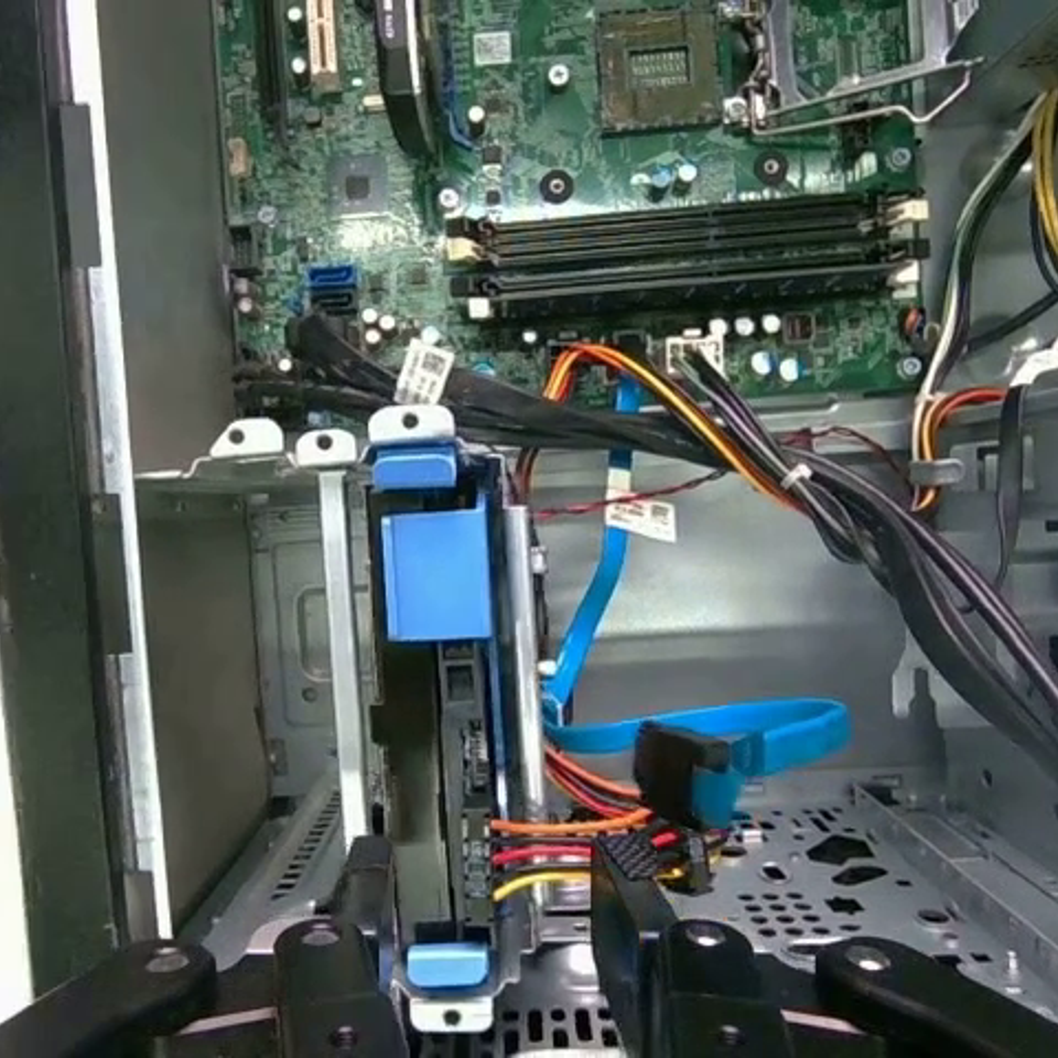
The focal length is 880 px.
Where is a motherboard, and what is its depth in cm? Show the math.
Location: (501, 181)
Edges: (230, 199), (920, 199)
Size in pixels = 920 - 230 = 690 px
True size ≈ 23.8 cm
Depth = focal length × true size / size in pixels = 880 × 23.8 / 690 = 30.4 cm
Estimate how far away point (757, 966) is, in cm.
11.0
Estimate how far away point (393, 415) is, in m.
0.177
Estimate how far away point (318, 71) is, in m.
0.301
